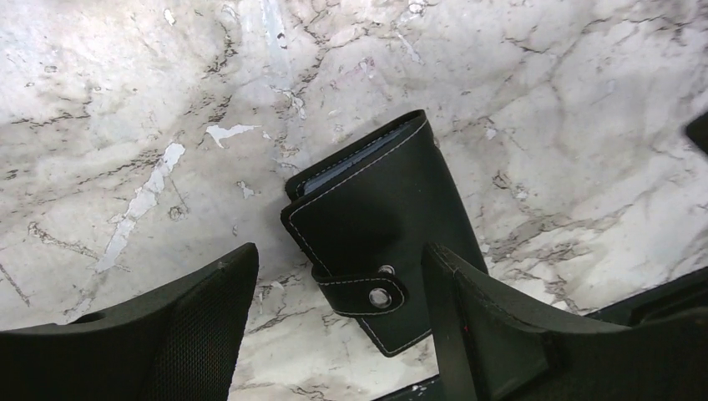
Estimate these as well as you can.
In this image, the depth of pixel (x=290, y=99) is roughly 15.2 cm.
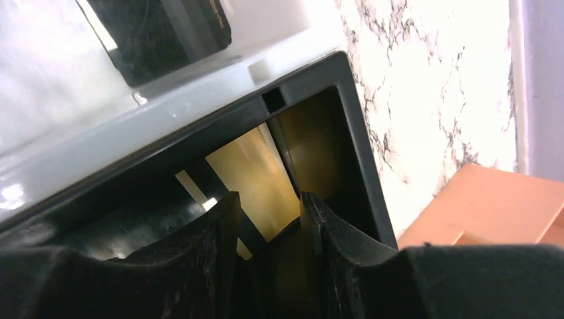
In this image, the depth of pixel (x=429, y=240) is roughly 26.0 cm.
